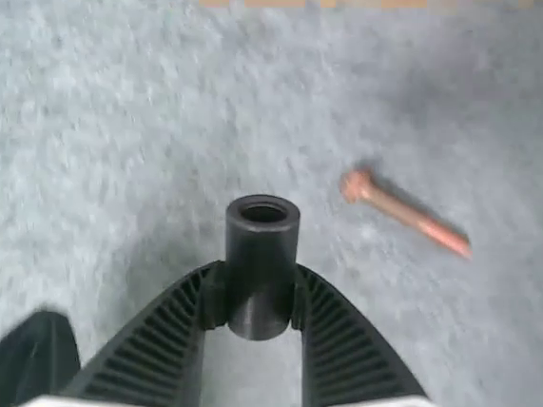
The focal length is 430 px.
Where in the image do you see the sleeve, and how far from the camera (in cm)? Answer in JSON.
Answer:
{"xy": [261, 253], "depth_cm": 11.1}

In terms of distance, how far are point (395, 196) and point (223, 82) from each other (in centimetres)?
11.0

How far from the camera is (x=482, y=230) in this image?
0.223 m

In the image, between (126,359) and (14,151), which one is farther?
(14,151)

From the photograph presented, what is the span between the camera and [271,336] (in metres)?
0.125

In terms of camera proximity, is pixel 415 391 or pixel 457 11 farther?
pixel 457 11

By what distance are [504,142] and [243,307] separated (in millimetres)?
169

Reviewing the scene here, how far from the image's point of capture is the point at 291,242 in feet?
0.373

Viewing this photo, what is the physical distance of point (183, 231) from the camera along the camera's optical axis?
0.812ft

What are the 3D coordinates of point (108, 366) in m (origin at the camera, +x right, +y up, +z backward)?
(-0.033, -0.033, -0.088)

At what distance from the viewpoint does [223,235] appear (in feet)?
0.802

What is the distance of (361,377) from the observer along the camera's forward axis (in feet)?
0.282

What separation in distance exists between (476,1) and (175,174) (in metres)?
0.178

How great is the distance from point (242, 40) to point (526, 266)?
191mm

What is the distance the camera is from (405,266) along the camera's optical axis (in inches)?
9.13

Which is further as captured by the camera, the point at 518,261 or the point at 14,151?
the point at 14,151

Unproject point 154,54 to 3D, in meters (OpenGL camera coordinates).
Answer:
(-0.063, 0.080, -0.234)

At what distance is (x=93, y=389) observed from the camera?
8.2cm
